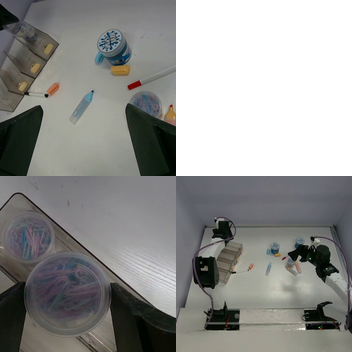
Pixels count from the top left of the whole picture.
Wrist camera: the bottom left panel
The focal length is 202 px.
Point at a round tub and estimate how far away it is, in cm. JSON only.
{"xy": [67, 300], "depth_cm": 13.6}
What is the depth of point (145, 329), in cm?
7.3
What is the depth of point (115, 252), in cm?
27.7
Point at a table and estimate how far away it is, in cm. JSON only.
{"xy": [152, 209], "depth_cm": 27.8}
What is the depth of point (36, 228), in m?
0.234
